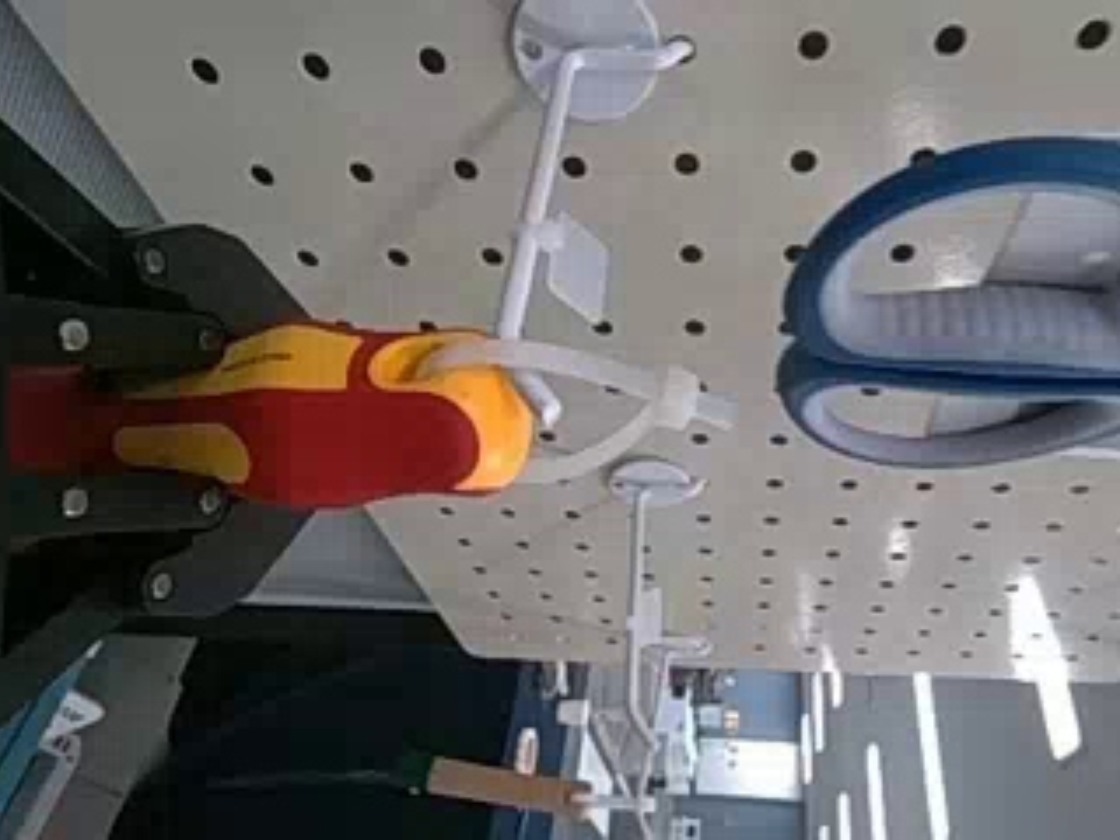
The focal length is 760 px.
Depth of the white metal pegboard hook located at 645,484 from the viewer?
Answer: I'd estimate 30.5 centimetres.
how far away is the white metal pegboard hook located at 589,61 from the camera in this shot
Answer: The depth is 16.8 centimetres.
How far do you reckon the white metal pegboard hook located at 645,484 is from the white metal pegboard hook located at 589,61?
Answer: Close to 17.2 centimetres.
